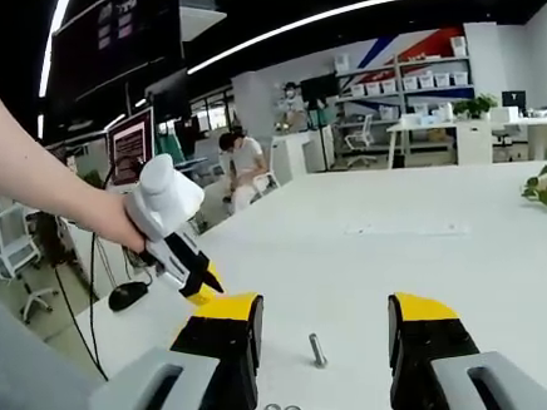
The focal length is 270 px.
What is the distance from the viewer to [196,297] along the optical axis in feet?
1.033

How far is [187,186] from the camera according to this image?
0.950 ft

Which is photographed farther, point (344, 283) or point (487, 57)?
point (487, 57)

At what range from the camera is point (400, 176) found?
0.968m

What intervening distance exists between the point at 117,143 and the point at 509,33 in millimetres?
6357

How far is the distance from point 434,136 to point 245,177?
12.056 feet

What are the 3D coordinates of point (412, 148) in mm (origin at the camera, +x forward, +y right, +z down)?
(4397, 2583, -1039)

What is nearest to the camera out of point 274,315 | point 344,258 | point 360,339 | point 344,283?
point 360,339

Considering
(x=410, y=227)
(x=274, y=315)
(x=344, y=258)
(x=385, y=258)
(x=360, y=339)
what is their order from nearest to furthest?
(x=360, y=339)
(x=274, y=315)
(x=385, y=258)
(x=344, y=258)
(x=410, y=227)

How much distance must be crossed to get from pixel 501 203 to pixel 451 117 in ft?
9.331

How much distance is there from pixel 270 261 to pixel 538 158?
3879mm

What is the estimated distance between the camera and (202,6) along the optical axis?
2614mm

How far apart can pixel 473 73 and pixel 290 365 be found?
18.874 ft

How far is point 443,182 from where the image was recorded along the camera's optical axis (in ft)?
2.560

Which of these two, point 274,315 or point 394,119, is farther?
point 394,119

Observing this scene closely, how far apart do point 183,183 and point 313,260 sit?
0.361m

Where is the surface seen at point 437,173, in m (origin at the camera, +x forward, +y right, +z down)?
(0.890, 0.637, -0.114)

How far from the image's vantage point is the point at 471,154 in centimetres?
227.1

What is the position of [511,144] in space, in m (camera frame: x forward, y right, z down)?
(3.068, 4.003, -0.944)

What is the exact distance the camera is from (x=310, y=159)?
14.230ft

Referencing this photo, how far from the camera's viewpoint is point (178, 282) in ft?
0.973

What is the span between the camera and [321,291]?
0.450m

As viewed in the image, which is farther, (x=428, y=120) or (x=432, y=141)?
(x=432, y=141)
